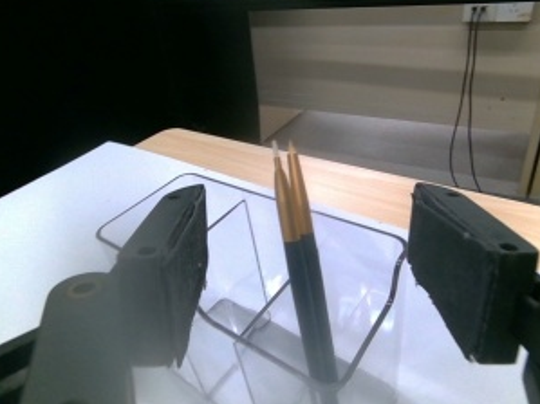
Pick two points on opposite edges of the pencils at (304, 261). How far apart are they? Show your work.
Physical size ≈ 1.4 cm
Edge pixels: (287, 265), (319, 259)
Size in the image = √((319 − 287)² + (265 − 259)²) = 33 px
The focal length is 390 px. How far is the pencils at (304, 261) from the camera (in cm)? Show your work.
Depth = focal length × physical size / size in the image = 390 × 1.4 / 33 = 16.5 cm
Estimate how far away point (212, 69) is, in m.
1.40
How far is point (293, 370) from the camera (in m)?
0.13
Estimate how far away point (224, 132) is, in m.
1.53
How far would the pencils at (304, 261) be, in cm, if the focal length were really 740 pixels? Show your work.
Depth = focal length × physical size / size in the image = 740 × 1.4 / 33 = 31.4 cm
